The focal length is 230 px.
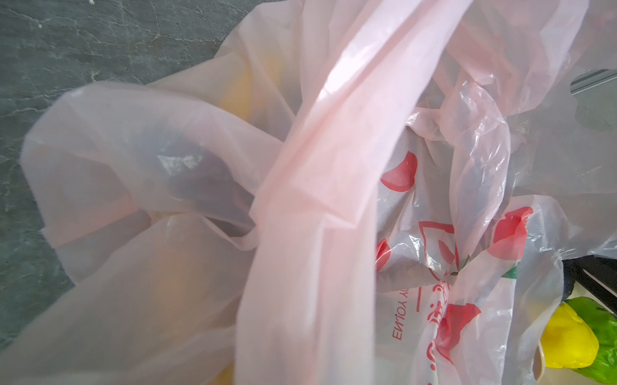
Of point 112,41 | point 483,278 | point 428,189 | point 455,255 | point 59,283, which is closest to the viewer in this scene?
point 59,283

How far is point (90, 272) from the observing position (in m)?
0.12

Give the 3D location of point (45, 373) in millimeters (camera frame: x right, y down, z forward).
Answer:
(-116, 75, 104)

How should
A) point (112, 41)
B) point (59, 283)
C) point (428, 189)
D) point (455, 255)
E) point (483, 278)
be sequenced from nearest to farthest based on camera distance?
point (59, 283), point (112, 41), point (483, 278), point (455, 255), point (428, 189)

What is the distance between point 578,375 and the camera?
0.24m

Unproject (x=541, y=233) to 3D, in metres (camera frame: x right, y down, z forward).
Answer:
(0.171, 0.028, 0.168)

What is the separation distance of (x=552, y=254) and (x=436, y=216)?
7.8cm

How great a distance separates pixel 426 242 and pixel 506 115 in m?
0.11

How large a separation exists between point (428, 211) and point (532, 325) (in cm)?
9.9

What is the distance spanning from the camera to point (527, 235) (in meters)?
0.17

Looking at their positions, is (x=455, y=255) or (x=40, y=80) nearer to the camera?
(x=40, y=80)

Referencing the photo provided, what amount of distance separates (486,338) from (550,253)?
79 mm

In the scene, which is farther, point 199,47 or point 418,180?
point 418,180

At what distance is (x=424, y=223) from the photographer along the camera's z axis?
0.707ft

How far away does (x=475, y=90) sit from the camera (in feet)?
0.54

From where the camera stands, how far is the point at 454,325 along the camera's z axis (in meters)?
0.15

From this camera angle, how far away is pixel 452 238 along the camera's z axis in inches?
8.34

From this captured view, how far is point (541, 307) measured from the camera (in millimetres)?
156

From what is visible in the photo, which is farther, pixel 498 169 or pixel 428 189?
pixel 428 189

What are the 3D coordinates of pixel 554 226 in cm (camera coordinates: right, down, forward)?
(18.0, 2.3, 16.8)

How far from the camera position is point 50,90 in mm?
126

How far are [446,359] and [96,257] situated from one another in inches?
8.11
